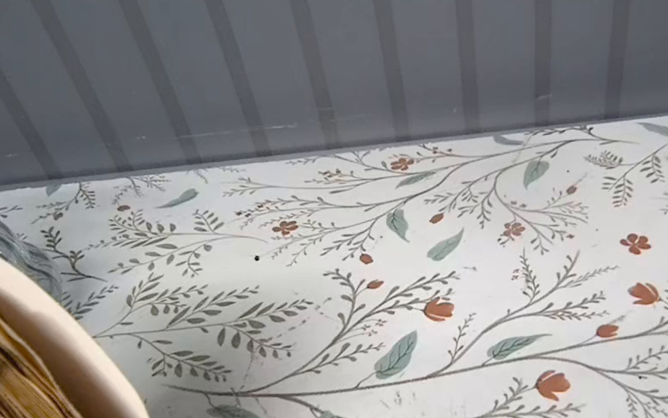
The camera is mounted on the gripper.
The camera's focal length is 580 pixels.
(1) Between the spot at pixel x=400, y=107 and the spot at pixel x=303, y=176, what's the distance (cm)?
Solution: ~10.0 centimetres
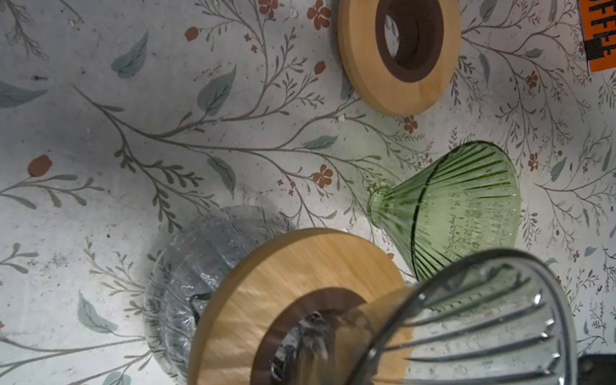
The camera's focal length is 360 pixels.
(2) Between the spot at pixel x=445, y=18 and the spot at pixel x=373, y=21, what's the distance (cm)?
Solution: ~6.4 centimetres
